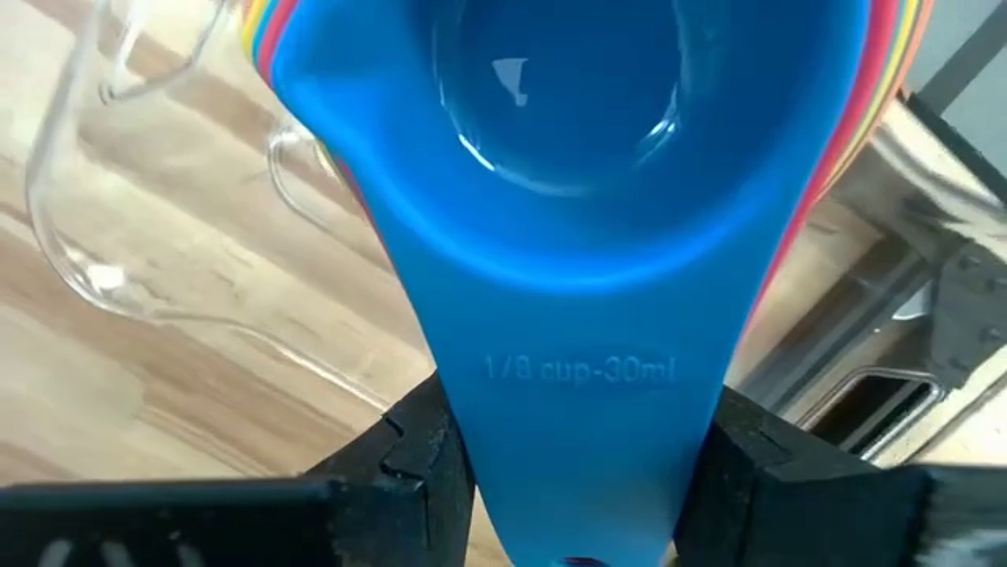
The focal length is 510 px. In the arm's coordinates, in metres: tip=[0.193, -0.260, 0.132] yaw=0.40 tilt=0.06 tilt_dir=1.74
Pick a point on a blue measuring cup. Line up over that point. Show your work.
Blue measuring cup: pixel (515, 139)
Going straight down, the gripper lands at: (562, 370)
Error right in the image ≈ -0.011 m
Error up in the image ≈ 0.048 m
Image right, in the arm's axes = (cos(yaw), sin(yaw)) = (cos(0.40), sin(0.40)) = (0.921, 0.389)
Image up, in the arm's axes = (-sin(yaw), cos(yaw)) = (-0.389, 0.921)
Move = error right * image right + error up * image up = -0.011 * (0.921, 0.389) + 0.048 * (-0.389, 0.921) = (-0.029, 0.040) m
New position = tip + move = (0.193, -0.260) + (-0.029, 0.040) = (0.164, -0.220) m
Length of the move = sqrt((-0.029)^2 + 0.040^2) = 0.049 m
Already lined up (within 0.02 m)? 0.049 >= 0.02, so no
